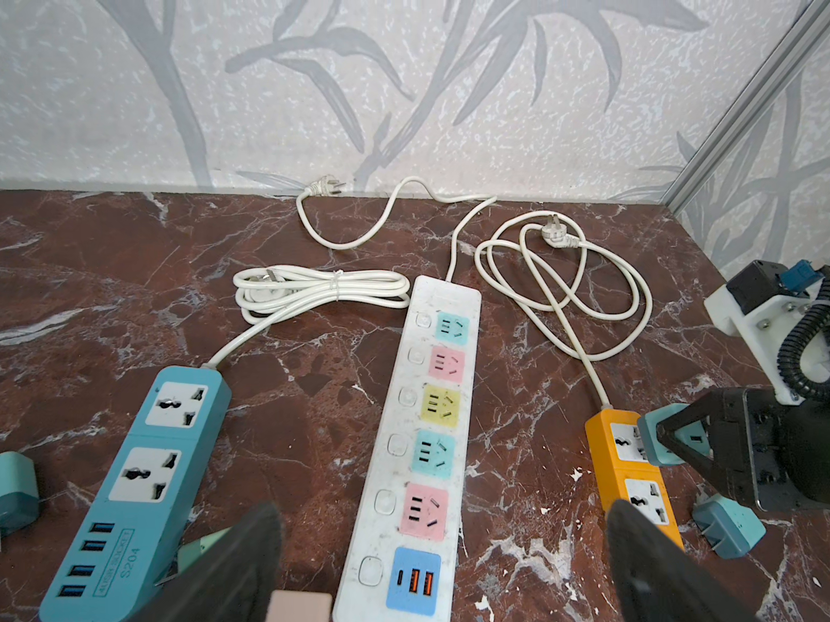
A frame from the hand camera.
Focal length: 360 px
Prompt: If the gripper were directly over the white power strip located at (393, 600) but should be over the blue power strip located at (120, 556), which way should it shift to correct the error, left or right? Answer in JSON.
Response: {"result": "left"}

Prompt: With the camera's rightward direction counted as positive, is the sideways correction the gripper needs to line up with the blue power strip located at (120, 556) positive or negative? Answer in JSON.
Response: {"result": "negative"}

